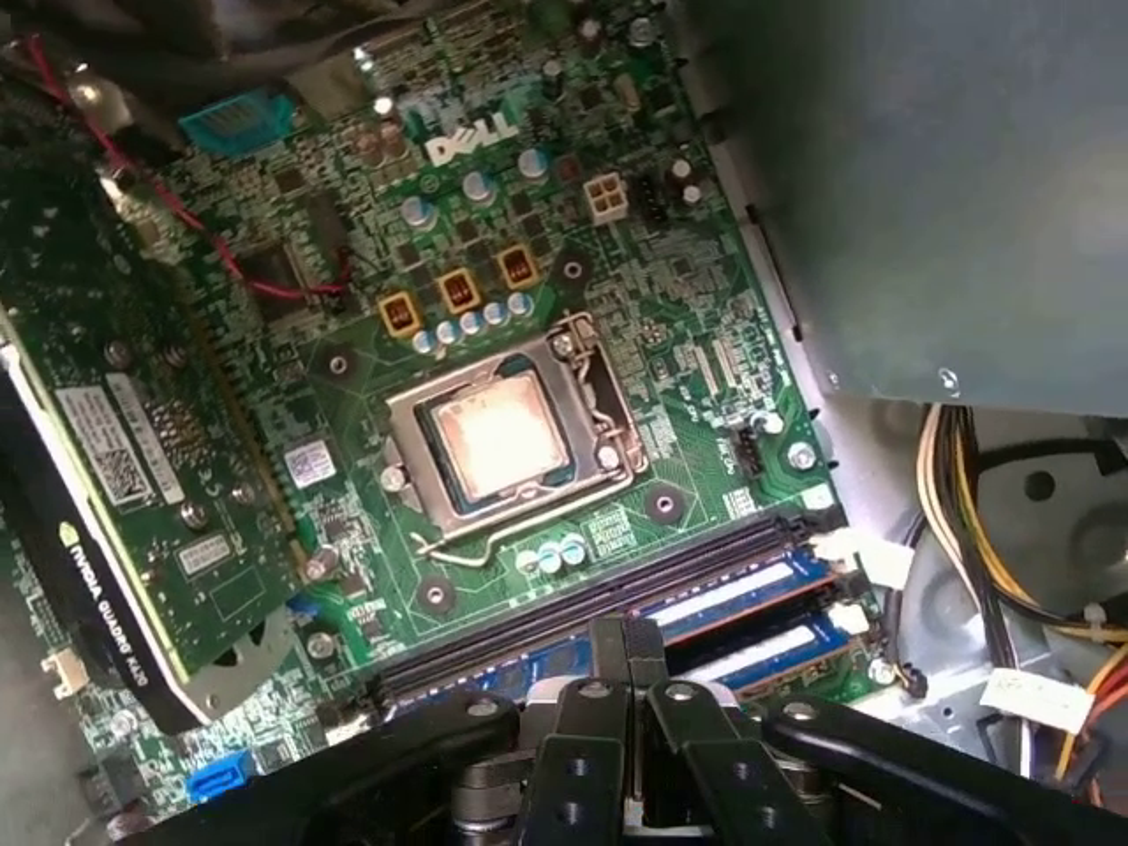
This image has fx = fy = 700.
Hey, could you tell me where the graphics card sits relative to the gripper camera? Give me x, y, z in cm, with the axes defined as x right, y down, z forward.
[-9.4, 1.0, 14.7]

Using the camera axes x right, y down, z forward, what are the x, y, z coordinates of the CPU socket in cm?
[-1.9, 0.0, 20.4]

